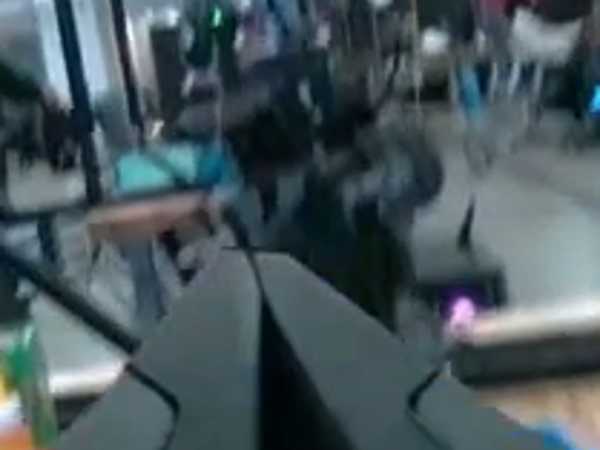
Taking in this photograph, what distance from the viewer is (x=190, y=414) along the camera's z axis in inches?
2.69

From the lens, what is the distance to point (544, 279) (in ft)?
11.49

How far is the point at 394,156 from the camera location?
0.63 metres

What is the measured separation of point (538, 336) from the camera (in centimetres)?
82.3

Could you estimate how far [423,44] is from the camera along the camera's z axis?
15.888 ft

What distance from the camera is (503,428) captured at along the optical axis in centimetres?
7.0

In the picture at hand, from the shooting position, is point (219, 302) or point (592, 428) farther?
point (592, 428)

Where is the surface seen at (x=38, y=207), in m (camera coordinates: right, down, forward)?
(-0.640, -0.042, 2.221)

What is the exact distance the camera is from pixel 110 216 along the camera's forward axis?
202.6 cm

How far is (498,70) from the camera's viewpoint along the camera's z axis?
4876 millimetres

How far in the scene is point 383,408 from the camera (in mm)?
72

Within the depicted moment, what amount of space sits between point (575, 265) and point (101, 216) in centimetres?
212.5

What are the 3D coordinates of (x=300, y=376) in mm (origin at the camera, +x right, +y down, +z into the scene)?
(0, 13, 81)

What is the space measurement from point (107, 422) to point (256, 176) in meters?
0.56

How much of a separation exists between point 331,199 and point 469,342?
26.6 cm

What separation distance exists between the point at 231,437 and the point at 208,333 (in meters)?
0.02

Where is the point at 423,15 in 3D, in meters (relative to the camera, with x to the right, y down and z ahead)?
(0.618, -1.080, 4.830)

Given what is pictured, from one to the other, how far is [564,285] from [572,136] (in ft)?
5.52
